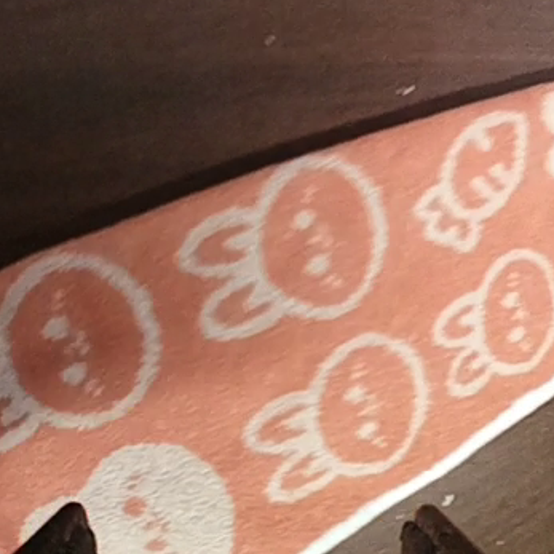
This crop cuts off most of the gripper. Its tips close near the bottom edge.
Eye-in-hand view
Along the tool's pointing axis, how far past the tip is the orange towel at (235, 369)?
6.8 centimeters
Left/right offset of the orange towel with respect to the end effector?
left: 0.4 centimeters
